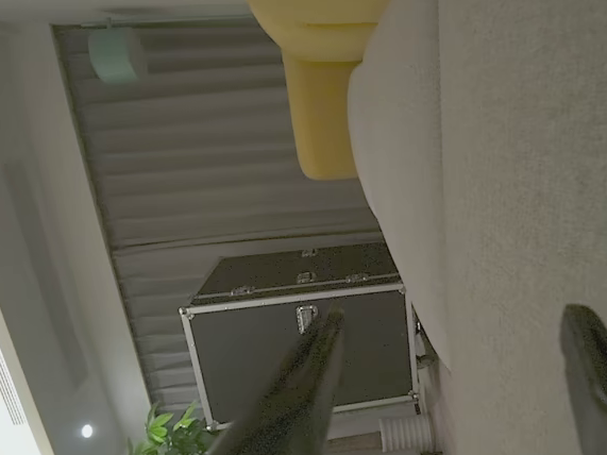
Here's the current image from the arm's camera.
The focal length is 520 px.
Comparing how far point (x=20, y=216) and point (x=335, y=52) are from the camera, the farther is point (x=20, y=216).
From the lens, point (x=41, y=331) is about 12.2 ft away.
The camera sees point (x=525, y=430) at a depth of 0.7 ft.
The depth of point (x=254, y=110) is 12.4 ft.
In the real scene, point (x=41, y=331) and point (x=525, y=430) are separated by 12.9 ft, point to point.
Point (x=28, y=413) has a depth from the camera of 10.9 ft.
